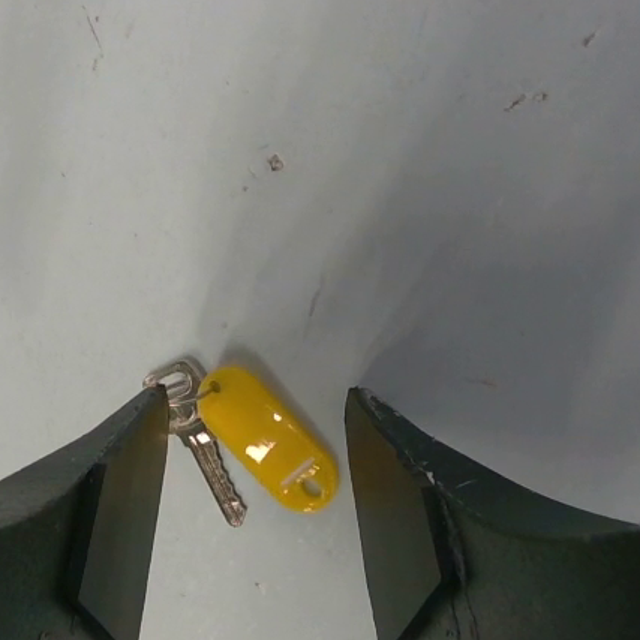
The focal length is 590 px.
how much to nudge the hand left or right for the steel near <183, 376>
That's 2.3 cm left.
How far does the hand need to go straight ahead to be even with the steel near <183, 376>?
Around 2.2 cm forward.
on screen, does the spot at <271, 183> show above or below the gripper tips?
In the photo, the spot at <271, 183> is above the gripper tips.
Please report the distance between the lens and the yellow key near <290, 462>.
About 16.1 cm from the camera.
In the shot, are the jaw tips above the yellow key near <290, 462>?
Yes.
